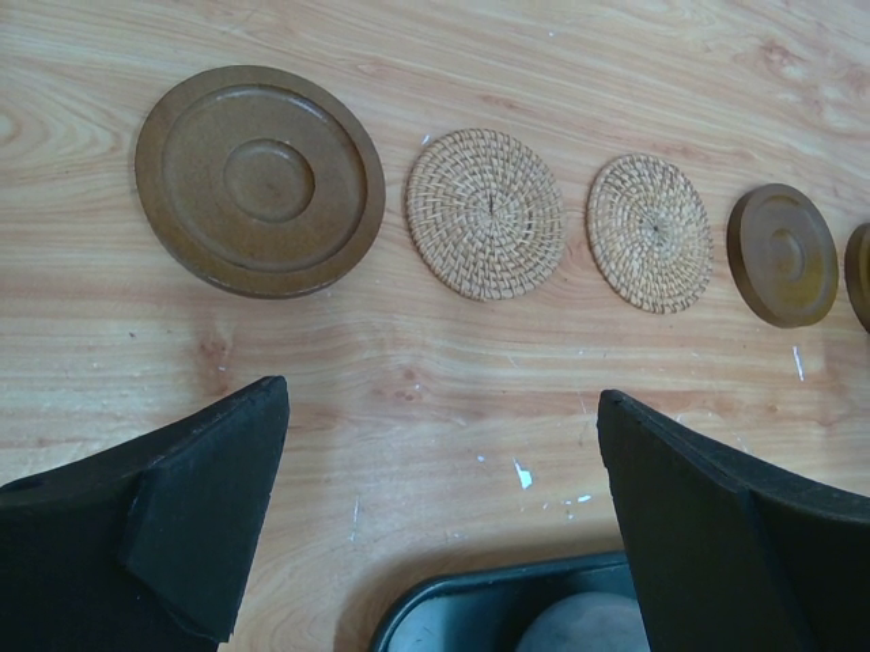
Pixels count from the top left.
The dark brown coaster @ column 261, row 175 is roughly 109 mm across.
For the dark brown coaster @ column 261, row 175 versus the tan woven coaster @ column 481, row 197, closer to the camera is the dark brown coaster.
